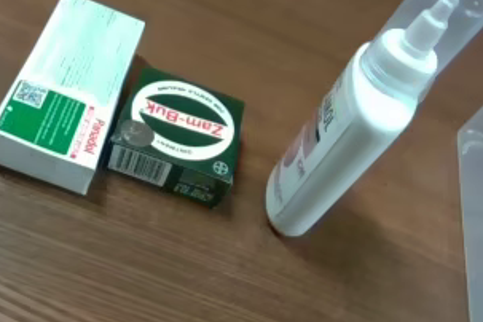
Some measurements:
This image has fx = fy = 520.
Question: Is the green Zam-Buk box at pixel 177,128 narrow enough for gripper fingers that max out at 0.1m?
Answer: Yep

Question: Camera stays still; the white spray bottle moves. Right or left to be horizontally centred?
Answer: Left

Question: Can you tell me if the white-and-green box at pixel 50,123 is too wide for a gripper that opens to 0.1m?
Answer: Nope

